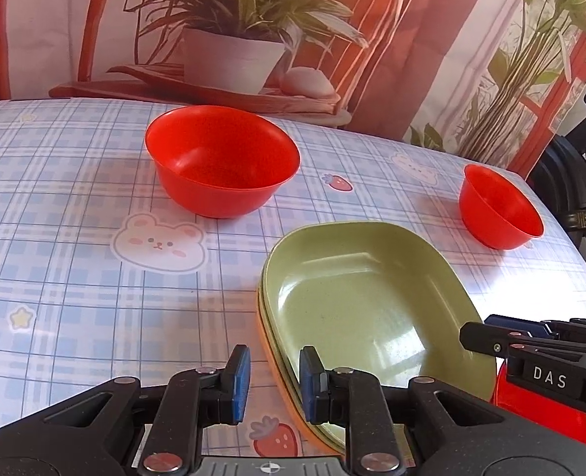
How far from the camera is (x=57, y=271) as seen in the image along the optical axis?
0.680 ft

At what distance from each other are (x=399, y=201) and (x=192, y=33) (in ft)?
1.115

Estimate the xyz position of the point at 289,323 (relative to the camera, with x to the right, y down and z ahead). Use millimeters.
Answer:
(-2, 48, 204)

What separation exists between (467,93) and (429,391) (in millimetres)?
658

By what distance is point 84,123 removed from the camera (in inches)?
12.75

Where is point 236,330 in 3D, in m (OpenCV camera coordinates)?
(-0.035, 0.057, 0.222)

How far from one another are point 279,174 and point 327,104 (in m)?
0.331

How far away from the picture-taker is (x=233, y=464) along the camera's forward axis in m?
0.056

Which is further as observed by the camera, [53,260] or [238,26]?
[238,26]

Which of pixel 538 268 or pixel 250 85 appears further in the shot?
pixel 250 85

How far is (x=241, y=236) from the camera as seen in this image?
0.914 ft

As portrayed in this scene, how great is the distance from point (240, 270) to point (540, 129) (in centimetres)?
78.1

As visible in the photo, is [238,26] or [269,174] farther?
[238,26]

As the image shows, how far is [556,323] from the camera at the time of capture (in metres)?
0.200

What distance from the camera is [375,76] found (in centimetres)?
55.0

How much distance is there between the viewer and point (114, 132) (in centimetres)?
32.6

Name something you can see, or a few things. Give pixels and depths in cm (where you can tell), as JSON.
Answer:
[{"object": "green plate", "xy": [369, 301], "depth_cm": 23.6}, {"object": "orange plate", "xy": [278, 372]}]

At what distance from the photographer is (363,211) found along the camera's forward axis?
35.0 cm
